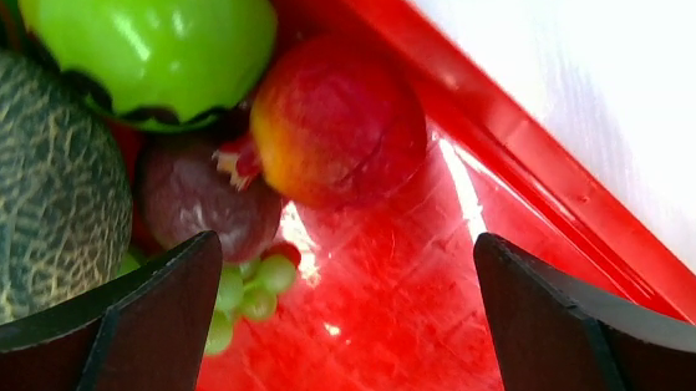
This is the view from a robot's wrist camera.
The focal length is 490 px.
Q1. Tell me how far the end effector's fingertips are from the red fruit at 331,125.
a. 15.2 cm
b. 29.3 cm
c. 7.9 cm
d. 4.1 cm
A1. d

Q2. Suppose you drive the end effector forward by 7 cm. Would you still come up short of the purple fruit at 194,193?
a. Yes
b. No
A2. b

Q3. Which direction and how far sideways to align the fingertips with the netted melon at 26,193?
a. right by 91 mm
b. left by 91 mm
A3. b

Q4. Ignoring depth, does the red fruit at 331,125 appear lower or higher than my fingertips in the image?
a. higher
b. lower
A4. a

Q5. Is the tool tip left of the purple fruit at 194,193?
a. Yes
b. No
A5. b

